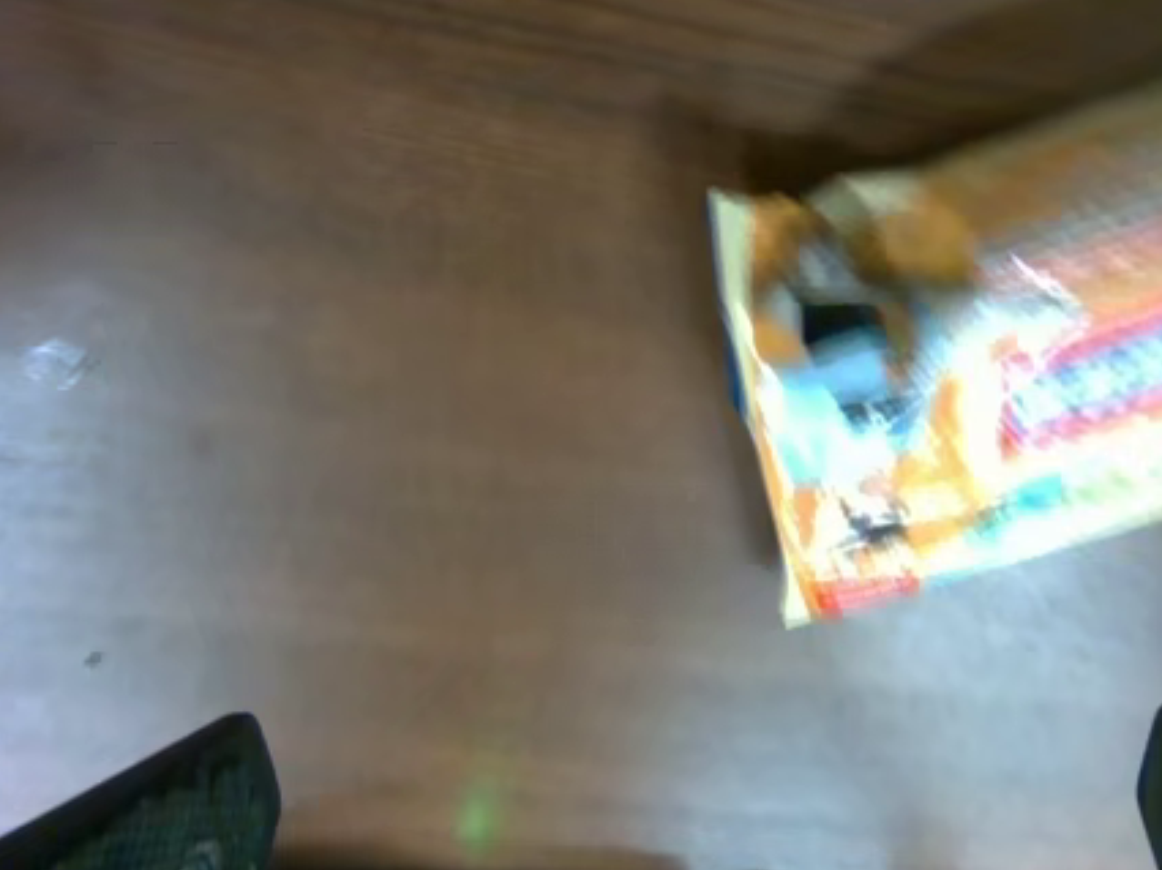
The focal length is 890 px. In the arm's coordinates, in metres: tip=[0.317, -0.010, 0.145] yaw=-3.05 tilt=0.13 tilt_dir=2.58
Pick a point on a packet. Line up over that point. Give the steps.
Packet: pixel (1078, 325)
Where the gripper would land: (653, 277)
Gap right in the image ≈ 0.096 m
Gap up in the image ≈ -0.002 m
Image right, in the arm's axes = (cos(yaw), sin(yaw)) = (cos(-3.05), sin(-3.05)) = (-0.996, -0.091)
Image up, in the arm's axes = (-sin(yaw), cos(yaw)) = (0.091, -0.996)
Move = gap right * image right + gap up * image up = 0.096 * (-0.996, -0.091) + (-0.002) * (0.091, -0.996) = (-0.096, -0.007) m
Goal = tip + move = (0.317, -0.010) + (-0.096, -0.007) = (0.221, -0.017) m
Length of the move = sqrt((-0.096)^2 + (-0.007)^2) = 0.096 m
Lined up before the move (within 0.02 m)? 0.096 >= 0.02, so no
